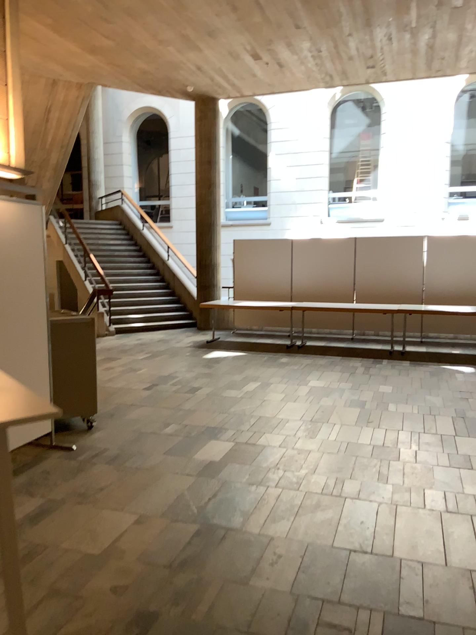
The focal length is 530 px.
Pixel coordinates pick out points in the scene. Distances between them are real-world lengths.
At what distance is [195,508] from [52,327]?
1.94 m

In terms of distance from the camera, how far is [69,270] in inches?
171

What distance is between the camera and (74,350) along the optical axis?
4.46m

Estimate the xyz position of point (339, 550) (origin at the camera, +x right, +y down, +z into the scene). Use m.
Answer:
(0.53, 1.24, 2.73)

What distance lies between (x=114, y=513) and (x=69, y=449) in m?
1.18

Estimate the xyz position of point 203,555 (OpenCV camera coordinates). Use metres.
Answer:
(-0.17, 1.25, 2.69)

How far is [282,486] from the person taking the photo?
352cm

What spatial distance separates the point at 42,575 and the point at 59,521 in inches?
20.5

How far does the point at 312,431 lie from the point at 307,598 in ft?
7.26

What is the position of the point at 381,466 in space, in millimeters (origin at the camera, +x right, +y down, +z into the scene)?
(1050, 1129, 3830)

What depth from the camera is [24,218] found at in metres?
3.84

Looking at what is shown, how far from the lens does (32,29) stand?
411 cm

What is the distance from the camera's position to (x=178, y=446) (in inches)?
165

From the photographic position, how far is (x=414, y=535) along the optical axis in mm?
2885

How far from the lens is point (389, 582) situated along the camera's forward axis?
2.46m

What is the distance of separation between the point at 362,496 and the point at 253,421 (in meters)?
1.56

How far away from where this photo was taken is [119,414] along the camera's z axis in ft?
16.1
